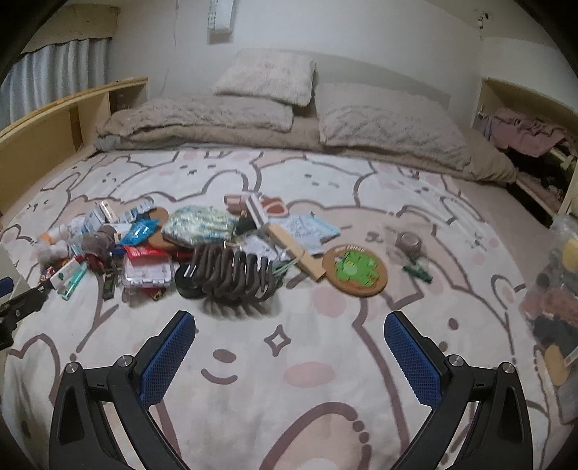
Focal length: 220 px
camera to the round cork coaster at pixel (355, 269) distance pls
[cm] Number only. 30.1
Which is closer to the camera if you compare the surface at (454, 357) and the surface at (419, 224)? surface at (454, 357)
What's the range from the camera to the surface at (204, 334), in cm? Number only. 21.3
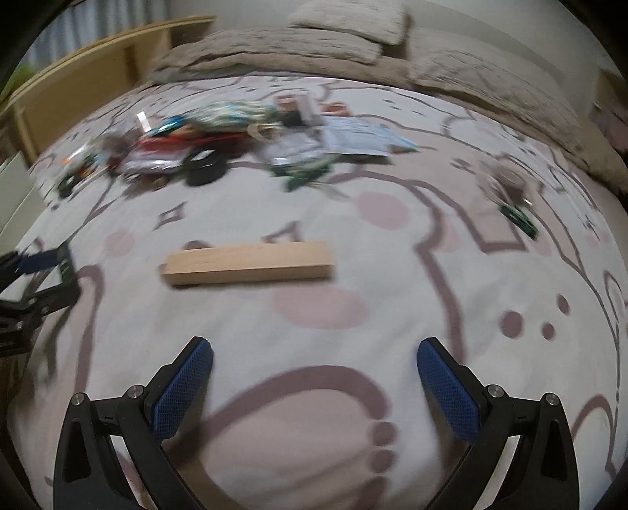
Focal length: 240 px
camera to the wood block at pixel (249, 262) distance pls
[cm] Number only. 12.7
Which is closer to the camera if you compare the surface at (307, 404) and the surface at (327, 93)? surface at (307, 404)
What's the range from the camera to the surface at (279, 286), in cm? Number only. 13.1
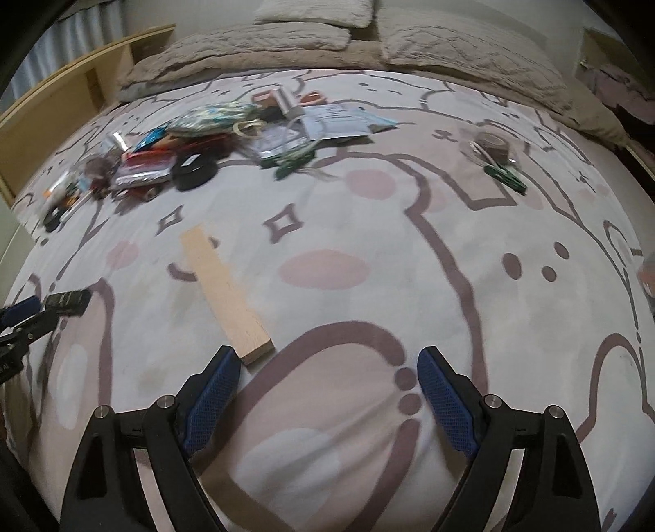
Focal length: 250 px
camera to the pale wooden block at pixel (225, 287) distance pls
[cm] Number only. 12.4
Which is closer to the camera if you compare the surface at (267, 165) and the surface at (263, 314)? surface at (263, 314)
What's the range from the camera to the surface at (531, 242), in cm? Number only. 15.7
